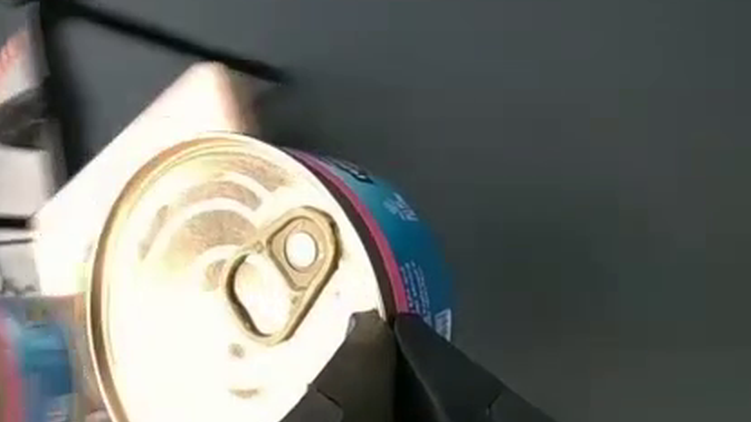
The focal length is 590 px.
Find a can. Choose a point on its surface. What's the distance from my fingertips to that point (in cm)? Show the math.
Where the fingertips would meet: pixel (388, 349), depth ≈ 11.0 cm
Can: pixel (263, 241), depth ≈ 12.7 cm
Ahead = object depth - fingertip depth = 12.7 - 11.0 = 1.7 cm
Right of the fingertips ≈ -2.5 cm
Down from the fingertips ≈ -2.0 cm
Total distance = √(ahead² + right² + down²) = √(1.7² + (-2.5)² + (-2.0)²) = 3.6 cm
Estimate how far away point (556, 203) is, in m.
0.226
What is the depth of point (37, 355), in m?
0.261
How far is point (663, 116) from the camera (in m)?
0.203
